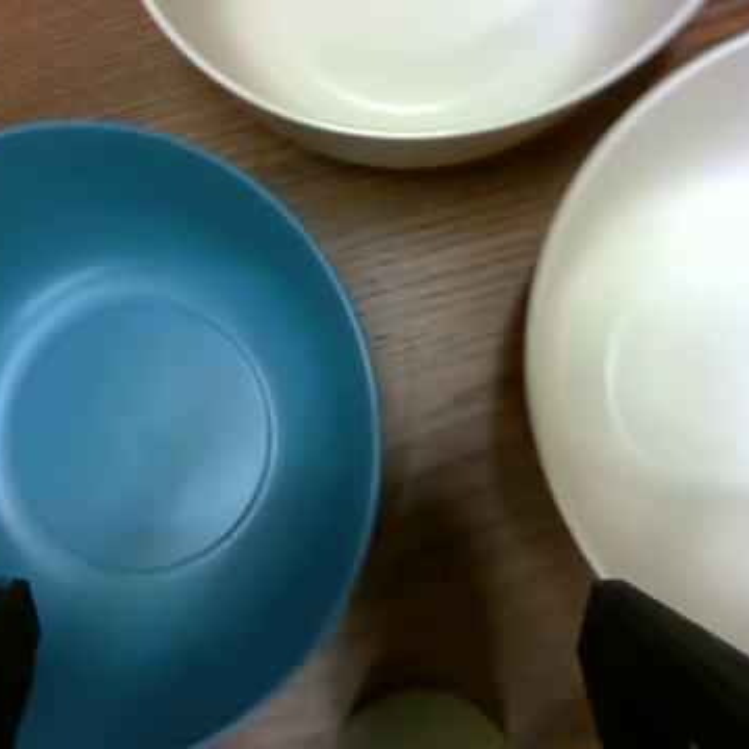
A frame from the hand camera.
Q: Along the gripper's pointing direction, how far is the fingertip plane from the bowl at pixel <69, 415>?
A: 0.138 m forward.
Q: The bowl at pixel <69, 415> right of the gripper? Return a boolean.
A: False
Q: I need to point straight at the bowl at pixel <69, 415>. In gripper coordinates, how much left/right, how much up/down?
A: 0.082 m left, 0.042 m down.
